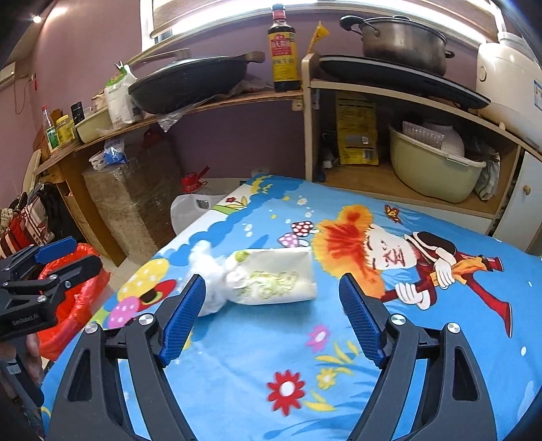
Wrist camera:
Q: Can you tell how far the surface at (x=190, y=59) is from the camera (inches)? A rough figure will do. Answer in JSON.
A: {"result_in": 13}
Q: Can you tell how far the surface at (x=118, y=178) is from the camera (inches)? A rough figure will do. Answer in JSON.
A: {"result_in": 22}
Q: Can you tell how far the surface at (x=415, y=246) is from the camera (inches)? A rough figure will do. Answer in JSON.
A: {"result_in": 9}
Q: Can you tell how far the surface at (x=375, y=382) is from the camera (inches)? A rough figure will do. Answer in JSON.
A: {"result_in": 5}
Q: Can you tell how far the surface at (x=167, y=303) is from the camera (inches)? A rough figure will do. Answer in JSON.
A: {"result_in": 3}
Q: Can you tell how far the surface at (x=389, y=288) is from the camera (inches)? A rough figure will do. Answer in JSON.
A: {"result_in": 8}
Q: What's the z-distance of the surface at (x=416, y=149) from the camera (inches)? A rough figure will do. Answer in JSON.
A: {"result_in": 12}
